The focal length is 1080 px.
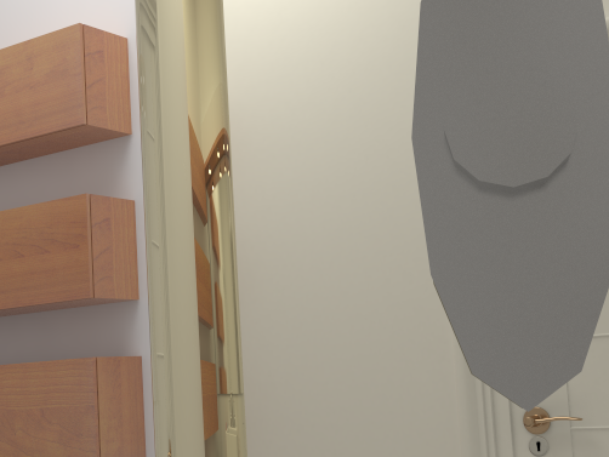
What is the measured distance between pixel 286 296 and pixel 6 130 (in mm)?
2580

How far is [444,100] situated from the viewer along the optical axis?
8.5 inches

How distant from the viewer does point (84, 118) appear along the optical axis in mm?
2535

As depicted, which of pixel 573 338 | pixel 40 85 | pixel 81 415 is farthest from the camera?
pixel 40 85

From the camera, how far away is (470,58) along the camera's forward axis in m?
0.22

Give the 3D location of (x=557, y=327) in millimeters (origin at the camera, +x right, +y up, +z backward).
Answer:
(49, -19, -207)

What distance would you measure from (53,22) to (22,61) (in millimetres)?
230

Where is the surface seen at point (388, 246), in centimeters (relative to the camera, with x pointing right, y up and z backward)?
(2, 0, -22)

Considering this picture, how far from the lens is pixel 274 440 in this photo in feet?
0.72

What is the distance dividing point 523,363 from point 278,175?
6 cm

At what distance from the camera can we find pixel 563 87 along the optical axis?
0.68 ft

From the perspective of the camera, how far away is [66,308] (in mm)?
2737

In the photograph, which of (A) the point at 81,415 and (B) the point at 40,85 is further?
(B) the point at 40,85

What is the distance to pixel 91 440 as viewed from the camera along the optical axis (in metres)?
2.43

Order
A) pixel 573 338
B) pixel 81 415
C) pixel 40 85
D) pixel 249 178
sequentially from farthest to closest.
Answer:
1. pixel 40 85
2. pixel 81 415
3. pixel 249 178
4. pixel 573 338

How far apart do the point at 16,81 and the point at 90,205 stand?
41 centimetres

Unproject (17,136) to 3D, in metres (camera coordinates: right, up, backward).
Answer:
(-0.71, 0.23, -2.66)

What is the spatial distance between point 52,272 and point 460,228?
7.94 ft

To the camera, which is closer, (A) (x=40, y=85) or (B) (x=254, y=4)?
(B) (x=254, y=4)

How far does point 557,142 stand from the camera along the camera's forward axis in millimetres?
206

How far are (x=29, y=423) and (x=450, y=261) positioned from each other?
8.14 feet

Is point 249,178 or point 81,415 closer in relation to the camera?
point 249,178

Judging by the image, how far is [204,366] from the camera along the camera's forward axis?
8.3 inches
